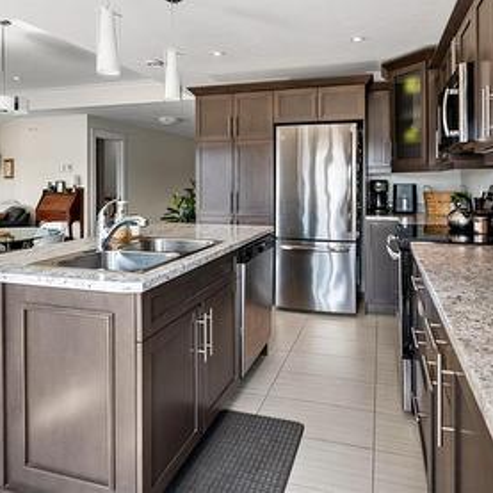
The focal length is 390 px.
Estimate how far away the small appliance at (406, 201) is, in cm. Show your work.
Opposite edges: (404, 183), (404, 214)
True size ≈ 35.7 cm
Size in the image = 214 - 183 = 31 px
Depth = focal length * true size / size in the image = 390 * 35.7 / 31 = 449.1 cm
